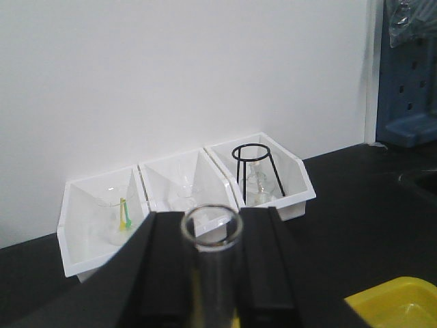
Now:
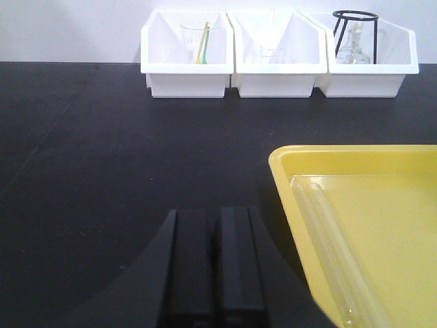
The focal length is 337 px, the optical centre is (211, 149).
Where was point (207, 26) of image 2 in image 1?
[122, 200]
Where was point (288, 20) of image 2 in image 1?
[196, 156]
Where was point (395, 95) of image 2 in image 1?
[303, 213]
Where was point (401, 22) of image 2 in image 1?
[291, 131]
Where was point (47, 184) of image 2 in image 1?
out of view
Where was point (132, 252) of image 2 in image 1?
out of view
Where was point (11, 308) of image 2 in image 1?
out of view
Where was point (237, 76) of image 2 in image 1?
hidden
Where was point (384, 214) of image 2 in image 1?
out of view
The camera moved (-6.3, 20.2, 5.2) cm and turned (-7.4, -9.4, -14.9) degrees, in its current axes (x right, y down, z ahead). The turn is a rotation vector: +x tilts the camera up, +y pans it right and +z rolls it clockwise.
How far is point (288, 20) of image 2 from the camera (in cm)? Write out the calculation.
In image 1: (196, 156)
Lens distortion: small
Corrected for the turn = (196, 156) rotated by (7.4, 9.4, 14.9) degrees = (255, 116)
Parallax in y = 116 - 20 = 96 px
Pixels from centre = 116 - 149 = -33 px
Depth = (focal length · move down - pixels from centre · move ahead) / parallax = (337 · 20.2 - (-33) · 5.2) / 96 = (6807.4 - (-171.6)) / 96 = 6979 / 96 = 72.7 cm
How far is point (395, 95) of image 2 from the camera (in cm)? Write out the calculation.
In image 1: (303, 213)
Lens distortion: small
Corrected for the turn = (303, 213) rotated by (7.4, 9.4, 14.9) degrees = (347, 201)
Parallax in y = 201 - 95 = 106 px
Pixels from centre = 201 - 149 = 52 px
Depth = (focal length · move down - pixels from centre · move ahead) / parallax = (337 · 20.2 - 52 · 5.2) / 106 = (6807.4 - 270.4) / 106 = 6537 / 106 = 61.7 cm
